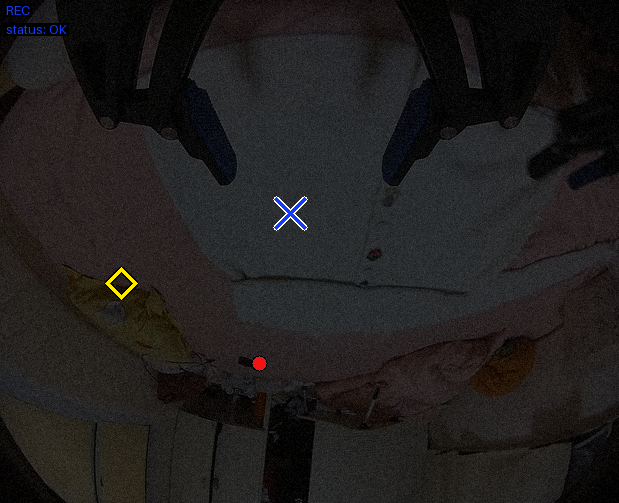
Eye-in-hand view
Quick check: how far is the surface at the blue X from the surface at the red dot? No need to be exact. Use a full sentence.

Taking depth into account, the surface at the blue X and the surface at the red dot are 95 centimeters apart.

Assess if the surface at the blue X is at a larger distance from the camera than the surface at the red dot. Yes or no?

no

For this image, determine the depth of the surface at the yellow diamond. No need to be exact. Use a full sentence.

From where the picture was taken, the surface at the yellow diamond is about 49 centimeters away.

